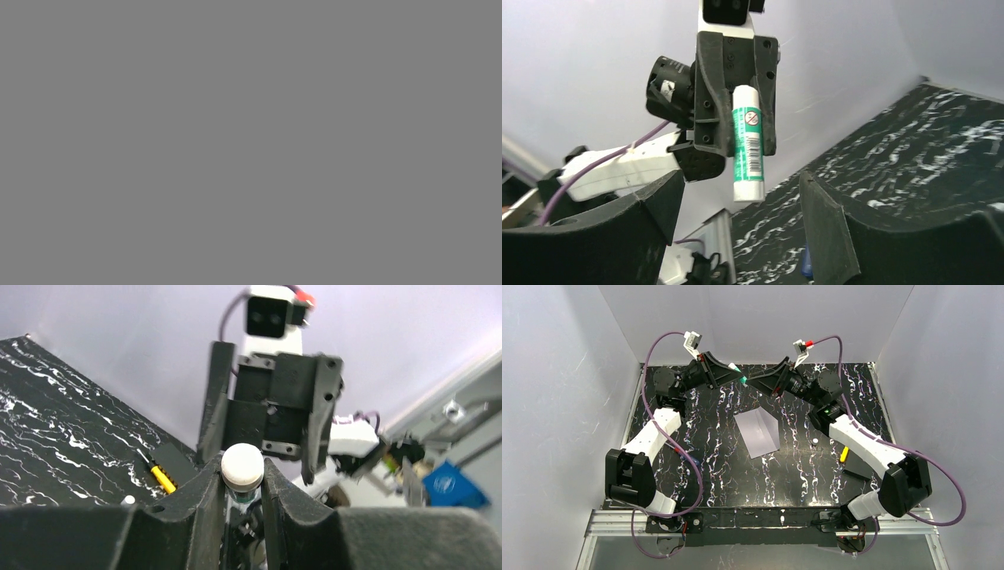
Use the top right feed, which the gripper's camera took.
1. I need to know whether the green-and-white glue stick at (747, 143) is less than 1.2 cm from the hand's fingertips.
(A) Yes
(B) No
(B)
